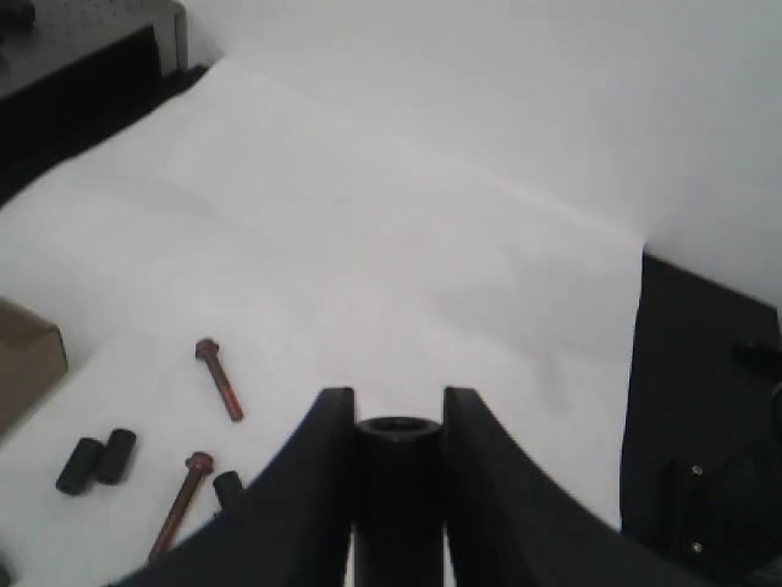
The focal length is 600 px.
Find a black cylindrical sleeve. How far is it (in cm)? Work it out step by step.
Pixel: (398, 491)
Edge pixels: (356, 502), (442, 502)
Size in the image = 442 - 356 = 86 px
Real size ≈ 1.6 cm
Depth = focal length · real size / size in the image = 600 · 1.6 / 86 = 11.2 cm
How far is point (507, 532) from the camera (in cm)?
7.0
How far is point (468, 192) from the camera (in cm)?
74.1
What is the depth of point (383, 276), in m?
0.606
